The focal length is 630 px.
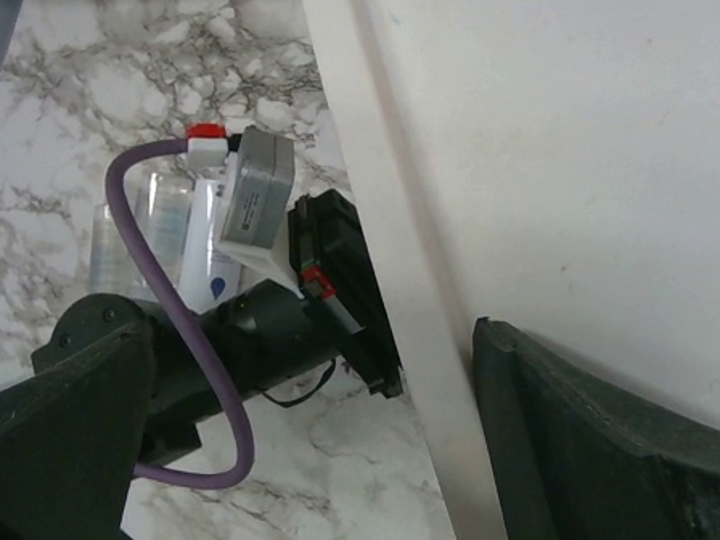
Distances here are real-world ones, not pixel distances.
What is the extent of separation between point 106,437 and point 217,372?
17.0 centimetres

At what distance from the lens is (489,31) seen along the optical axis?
164 millimetres

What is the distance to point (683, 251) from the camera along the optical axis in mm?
142

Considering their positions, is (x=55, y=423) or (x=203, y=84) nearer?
(x=55, y=423)

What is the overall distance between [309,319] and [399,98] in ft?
0.53

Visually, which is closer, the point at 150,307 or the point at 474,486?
the point at 474,486

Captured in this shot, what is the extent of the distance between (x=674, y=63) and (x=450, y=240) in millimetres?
66

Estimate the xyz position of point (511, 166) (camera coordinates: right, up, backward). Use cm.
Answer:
(3.8, 2.6, -15.9)

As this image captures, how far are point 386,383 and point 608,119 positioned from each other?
21.2cm

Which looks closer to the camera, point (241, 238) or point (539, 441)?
point (539, 441)

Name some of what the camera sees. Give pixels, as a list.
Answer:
- purple cable [225,381]

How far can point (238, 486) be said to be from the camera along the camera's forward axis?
0.47 metres

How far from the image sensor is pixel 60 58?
24.62 inches

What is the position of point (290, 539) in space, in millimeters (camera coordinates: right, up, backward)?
(-50, -192, -451)

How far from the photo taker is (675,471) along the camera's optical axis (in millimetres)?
63

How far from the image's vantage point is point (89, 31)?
609 mm

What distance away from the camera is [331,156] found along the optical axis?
18.25 inches

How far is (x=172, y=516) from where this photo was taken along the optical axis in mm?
502
